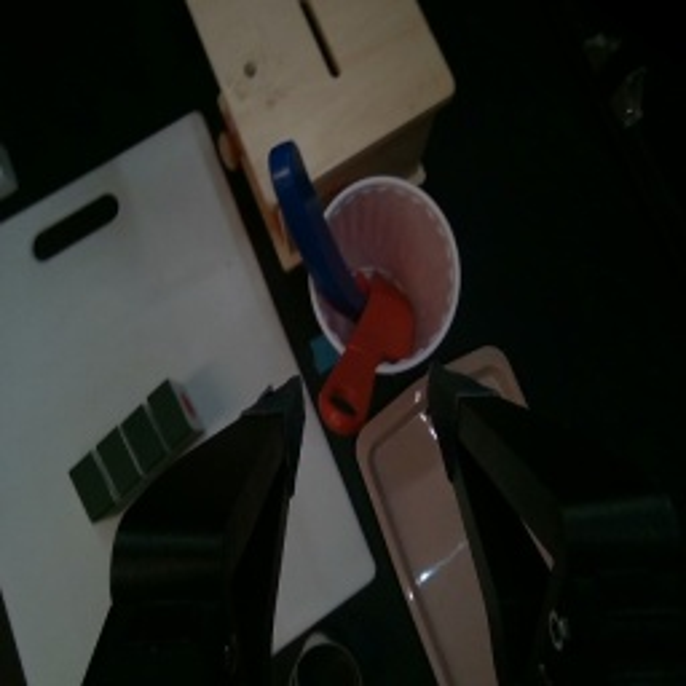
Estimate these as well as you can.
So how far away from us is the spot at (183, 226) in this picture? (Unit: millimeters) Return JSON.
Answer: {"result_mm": 364}
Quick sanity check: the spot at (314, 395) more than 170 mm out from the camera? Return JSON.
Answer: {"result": true}
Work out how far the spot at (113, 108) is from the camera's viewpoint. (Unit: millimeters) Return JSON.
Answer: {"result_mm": 376}
